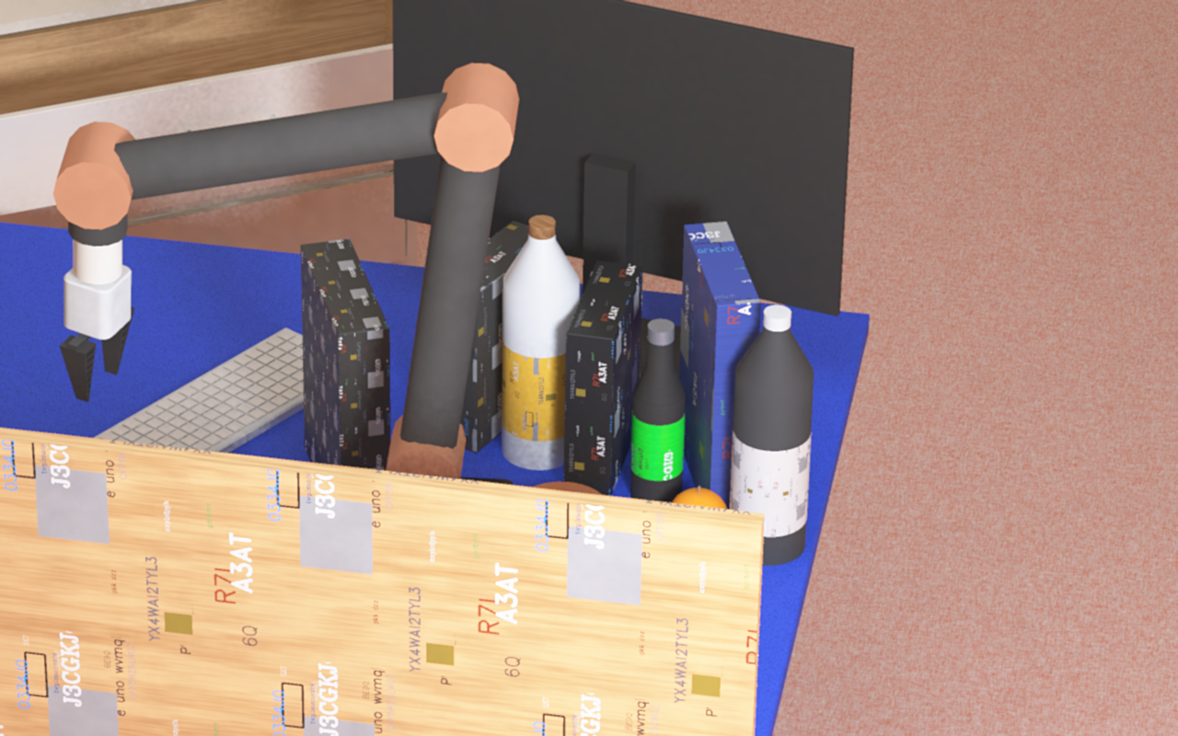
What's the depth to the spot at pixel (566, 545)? 451cm.
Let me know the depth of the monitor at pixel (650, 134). 534cm.
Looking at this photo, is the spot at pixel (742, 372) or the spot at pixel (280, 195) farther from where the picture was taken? The spot at pixel (280, 195).
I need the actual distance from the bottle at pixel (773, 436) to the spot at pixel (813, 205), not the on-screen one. 37cm.
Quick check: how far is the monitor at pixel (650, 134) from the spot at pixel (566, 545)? 95cm.
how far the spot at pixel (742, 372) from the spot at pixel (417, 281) 74cm.
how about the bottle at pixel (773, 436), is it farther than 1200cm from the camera No.
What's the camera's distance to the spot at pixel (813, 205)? 530cm.
